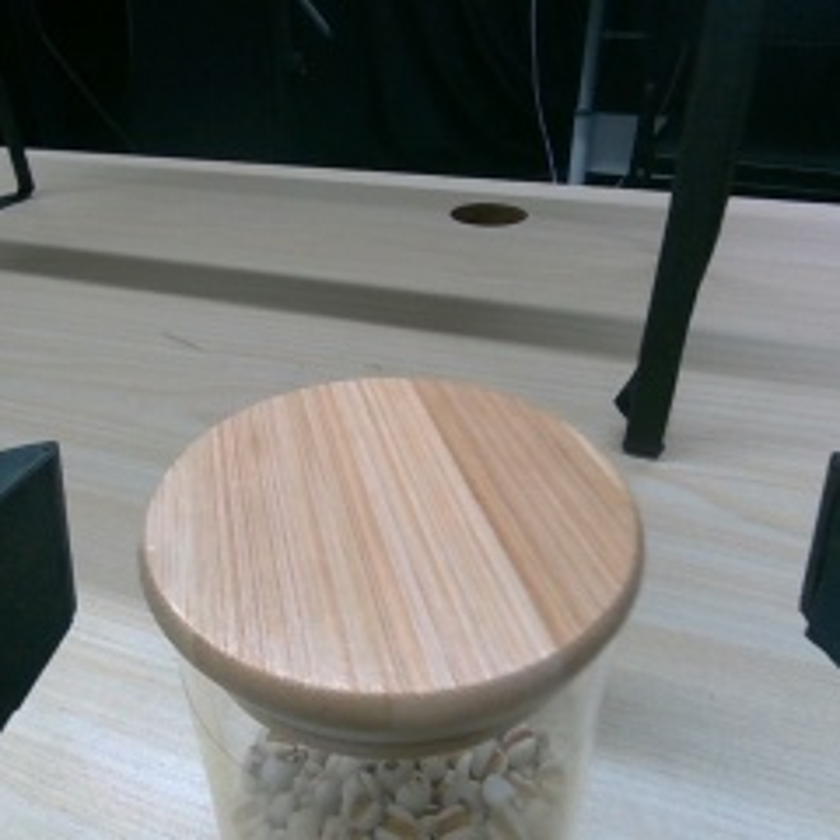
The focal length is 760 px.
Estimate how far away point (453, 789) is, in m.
0.09
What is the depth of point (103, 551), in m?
0.22
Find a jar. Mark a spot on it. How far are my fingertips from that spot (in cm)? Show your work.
Where the fingertips would meet: at (422, 463), depth ≈ 11.2 cm
Jar: at (393, 579), depth ≈ 9.1 cm
Forward = object depth - fingertip depth = 9.1 - 11.2 = -2.1 cm
Right of the fingertips ≈ -0.5 cm
Down from the fingertips ≈ 1.3 cm
Straight-line distance = √(forward² + right² + down²) = √((-2.1)² + (-0.5)² + 1.3²) = 2.5 cm
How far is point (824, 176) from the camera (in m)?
1.37
